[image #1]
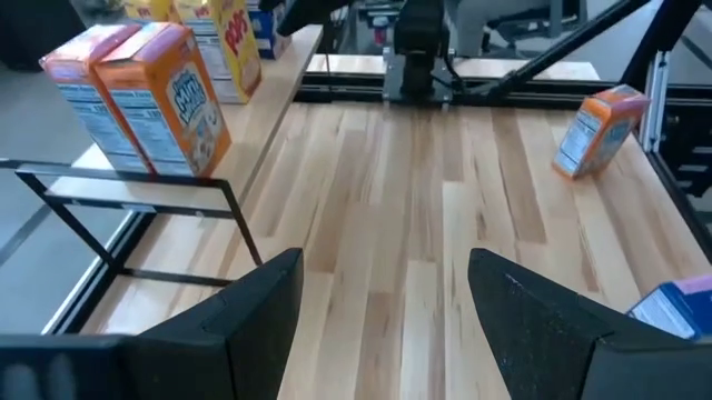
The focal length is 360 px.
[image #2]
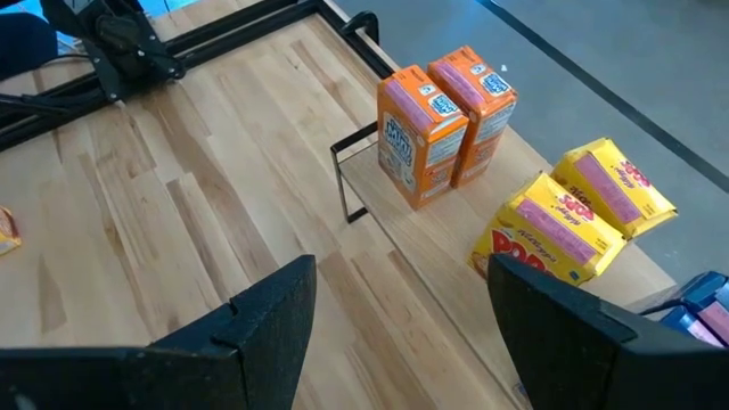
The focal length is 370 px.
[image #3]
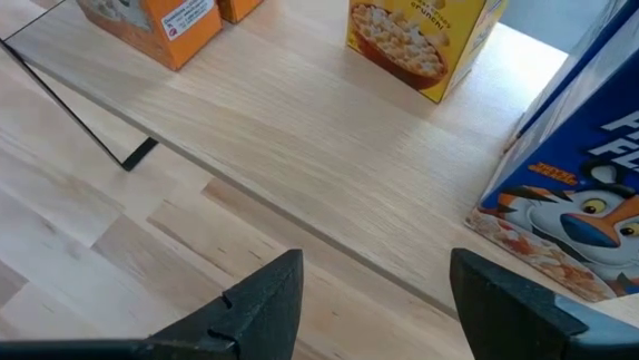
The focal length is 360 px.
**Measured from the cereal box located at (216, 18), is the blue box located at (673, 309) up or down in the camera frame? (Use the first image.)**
down

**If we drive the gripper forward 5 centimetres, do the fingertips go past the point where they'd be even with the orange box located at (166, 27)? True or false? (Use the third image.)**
false

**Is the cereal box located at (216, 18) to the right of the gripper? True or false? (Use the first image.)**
false

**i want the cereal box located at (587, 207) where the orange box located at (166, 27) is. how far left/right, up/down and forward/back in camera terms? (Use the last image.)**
17.9 centimetres to the left, then 9.2 centimetres up, then 5.6 centimetres forward

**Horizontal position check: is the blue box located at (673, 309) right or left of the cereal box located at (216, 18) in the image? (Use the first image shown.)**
right

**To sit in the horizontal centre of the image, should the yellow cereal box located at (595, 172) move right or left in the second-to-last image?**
left

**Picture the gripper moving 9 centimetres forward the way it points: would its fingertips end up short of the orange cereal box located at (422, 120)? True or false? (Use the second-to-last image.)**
true

